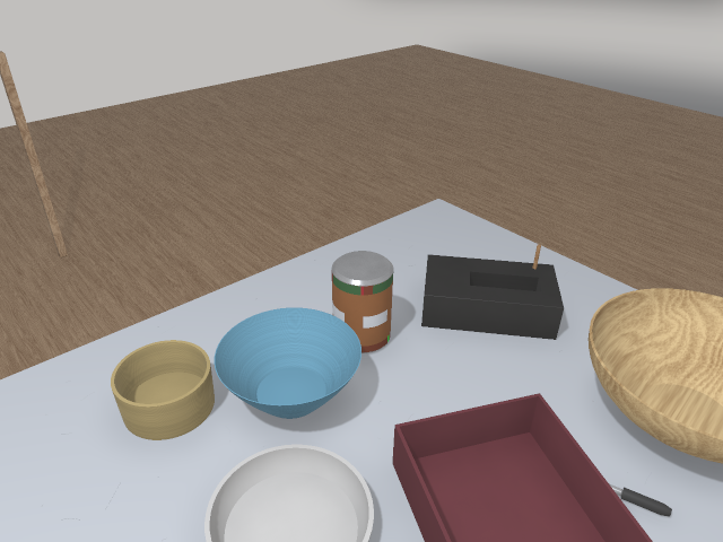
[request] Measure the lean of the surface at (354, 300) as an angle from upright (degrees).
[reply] 0
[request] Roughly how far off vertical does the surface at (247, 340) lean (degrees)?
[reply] 32
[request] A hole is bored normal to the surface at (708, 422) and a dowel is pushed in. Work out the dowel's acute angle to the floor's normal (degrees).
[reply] 0
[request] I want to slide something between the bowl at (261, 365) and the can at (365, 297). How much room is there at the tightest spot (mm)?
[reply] 17
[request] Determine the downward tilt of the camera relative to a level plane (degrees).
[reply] 33
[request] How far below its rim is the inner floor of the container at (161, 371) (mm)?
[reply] 45
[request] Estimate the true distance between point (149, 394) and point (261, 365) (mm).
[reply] 128
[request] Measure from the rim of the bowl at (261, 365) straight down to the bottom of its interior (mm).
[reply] 59
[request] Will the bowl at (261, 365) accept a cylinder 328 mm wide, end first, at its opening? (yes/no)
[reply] no
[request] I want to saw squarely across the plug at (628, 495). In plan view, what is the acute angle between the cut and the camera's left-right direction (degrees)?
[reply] 61
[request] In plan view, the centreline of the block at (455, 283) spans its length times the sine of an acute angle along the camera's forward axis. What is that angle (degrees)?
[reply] 8
